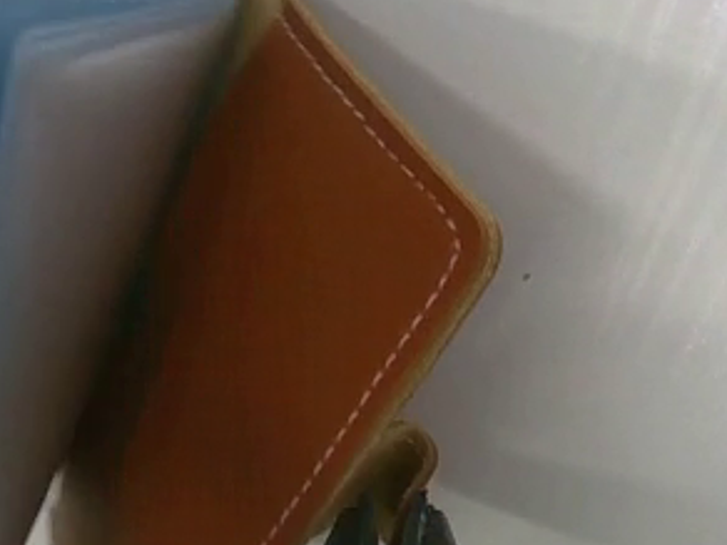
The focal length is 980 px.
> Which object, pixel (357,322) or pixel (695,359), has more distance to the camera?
Between pixel (357,322) and pixel (695,359), the one lying at greater depth is pixel (695,359).
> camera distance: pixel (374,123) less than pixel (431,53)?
Yes.
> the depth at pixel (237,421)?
Relative to the camera, pixel (237,421) sits at a depth of 13.2cm.
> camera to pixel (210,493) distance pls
The picture puts pixel (210,493) at a depth of 13.4cm.
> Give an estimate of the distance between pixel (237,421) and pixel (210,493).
Pixel (237,421) and pixel (210,493) are 1.1cm apart.
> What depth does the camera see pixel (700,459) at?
The picture puts pixel (700,459) at a depth of 15.5cm.
